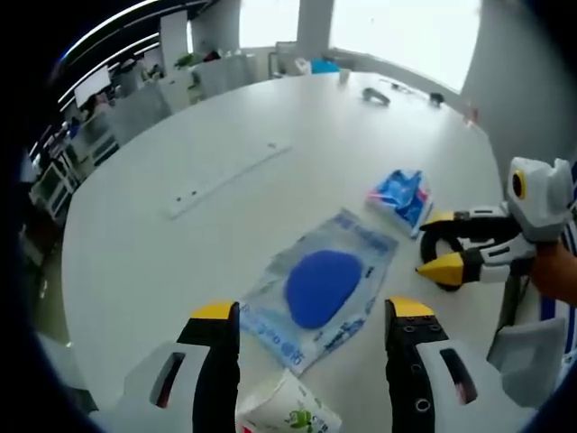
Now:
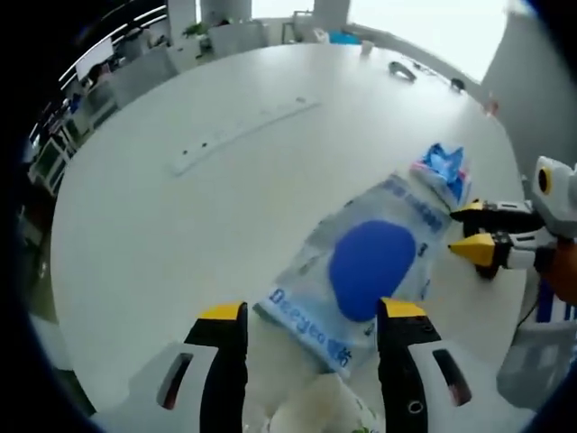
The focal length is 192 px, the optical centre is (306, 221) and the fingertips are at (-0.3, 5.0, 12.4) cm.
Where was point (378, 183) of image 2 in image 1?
[330, 218]
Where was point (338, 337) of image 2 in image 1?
[292, 341]
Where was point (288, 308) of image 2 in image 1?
[252, 317]
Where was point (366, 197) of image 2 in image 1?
[317, 231]
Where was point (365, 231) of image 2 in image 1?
[315, 260]
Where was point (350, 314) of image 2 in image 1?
[302, 323]
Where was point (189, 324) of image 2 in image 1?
[181, 325]
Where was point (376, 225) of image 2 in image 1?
[325, 254]
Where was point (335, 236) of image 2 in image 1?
[290, 265]
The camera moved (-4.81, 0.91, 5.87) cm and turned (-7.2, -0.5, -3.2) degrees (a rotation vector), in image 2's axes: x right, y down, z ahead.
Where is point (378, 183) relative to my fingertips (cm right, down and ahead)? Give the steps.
Match in image 1: (330, 218)
Lens distortion: too large to triangulate
Depth by eye: about 21.7 cm
Right of the camera: about 8.7 cm
Down from the camera: about -4.6 cm
From the fingertips = (right, down, depth) - fingertips = (8.7, -4.6, 21.7) - (-0.3, 5.0, 12.4) = (9.0, -9.6, 9.3) cm
Would the fingertips close on that exact spot? no
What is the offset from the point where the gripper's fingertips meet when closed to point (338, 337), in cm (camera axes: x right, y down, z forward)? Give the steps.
Match in image 1: (292, 341)
Lens distortion: too large to triangulate
Depth by eye: about 14.1 cm
Right of the camera: about 2.8 cm
Down from the camera: about 9.9 cm
From the fingertips = (right, down, depth) - fingertips = (2.8, 9.9, 14.1) - (-0.3, 5.0, 12.4) = (3.1, 4.9, 1.7) cm
Would the fingertips close on that exact spot? no
